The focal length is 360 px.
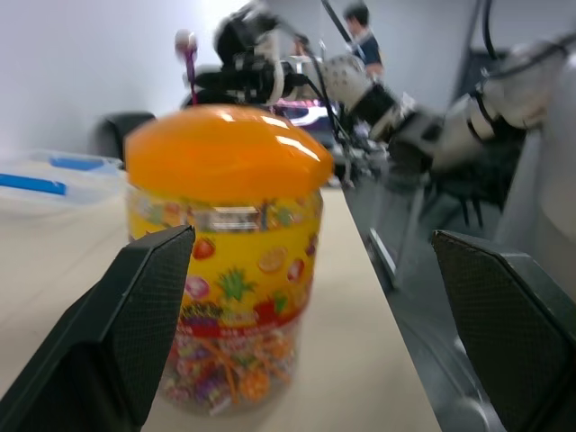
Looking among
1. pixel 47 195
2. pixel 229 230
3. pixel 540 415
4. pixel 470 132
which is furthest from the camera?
pixel 47 195

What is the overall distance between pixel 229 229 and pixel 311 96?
317 mm

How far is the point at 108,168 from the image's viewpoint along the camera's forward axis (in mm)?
657

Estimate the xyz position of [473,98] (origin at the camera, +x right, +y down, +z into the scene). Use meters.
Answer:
(0.199, -0.128, 0.376)

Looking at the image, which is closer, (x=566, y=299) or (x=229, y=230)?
(x=566, y=299)

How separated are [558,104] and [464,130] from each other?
95mm

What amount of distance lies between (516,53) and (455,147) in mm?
105

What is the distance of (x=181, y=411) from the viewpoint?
0.259 m

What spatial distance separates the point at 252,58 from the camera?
0.393 meters

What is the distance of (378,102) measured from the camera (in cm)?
43.0

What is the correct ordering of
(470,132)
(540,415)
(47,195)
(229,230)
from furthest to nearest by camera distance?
1. (47,195)
2. (470,132)
3. (229,230)
4. (540,415)

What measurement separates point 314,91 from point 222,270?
0.320 metres

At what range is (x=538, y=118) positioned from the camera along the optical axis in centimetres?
33.0

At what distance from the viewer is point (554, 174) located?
30.0 centimetres

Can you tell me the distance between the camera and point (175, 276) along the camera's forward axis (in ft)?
0.286

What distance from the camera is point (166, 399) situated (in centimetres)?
26.2

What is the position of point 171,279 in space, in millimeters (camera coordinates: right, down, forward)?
(-28, 15, 84)

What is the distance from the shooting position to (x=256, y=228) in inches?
7.45

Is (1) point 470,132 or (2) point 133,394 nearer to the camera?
(2) point 133,394

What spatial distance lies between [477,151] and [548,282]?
1.235 feet

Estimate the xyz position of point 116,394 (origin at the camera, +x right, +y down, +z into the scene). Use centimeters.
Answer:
(-3.0, 3.1, 6.2)

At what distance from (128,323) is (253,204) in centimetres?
12.5

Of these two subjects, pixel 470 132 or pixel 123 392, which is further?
pixel 470 132
